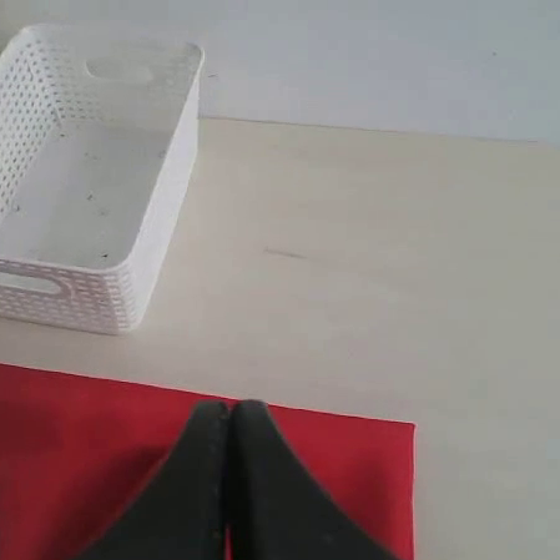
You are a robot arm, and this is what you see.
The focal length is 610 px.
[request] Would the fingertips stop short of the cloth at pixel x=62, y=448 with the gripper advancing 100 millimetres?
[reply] yes
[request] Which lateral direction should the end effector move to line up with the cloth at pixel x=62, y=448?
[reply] left
